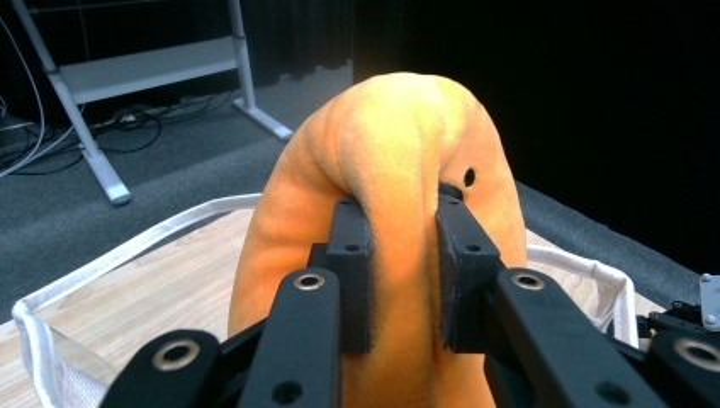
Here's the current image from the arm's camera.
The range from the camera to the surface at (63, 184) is 1.41 m.
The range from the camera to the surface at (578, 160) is 1.24 m.
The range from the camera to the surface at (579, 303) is 0.40 m.
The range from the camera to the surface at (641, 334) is 0.34 m.
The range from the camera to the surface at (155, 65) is 1.51 m.
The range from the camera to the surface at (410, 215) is 0.09 m.
